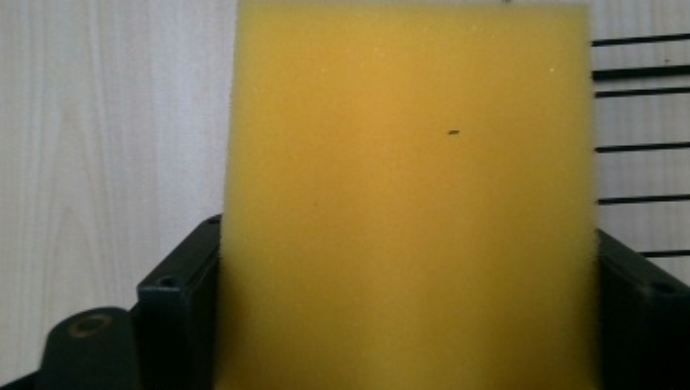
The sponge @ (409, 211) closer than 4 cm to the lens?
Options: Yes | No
No

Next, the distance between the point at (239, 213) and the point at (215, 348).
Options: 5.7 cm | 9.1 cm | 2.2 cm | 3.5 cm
2.2 cm

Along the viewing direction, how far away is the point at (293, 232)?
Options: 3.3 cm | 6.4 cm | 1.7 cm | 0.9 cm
6.4 cm

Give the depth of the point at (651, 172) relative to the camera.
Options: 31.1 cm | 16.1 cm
16.1 cm

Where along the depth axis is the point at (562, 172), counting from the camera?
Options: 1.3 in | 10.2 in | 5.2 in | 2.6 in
2.6 in

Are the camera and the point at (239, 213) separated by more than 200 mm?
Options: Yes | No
No

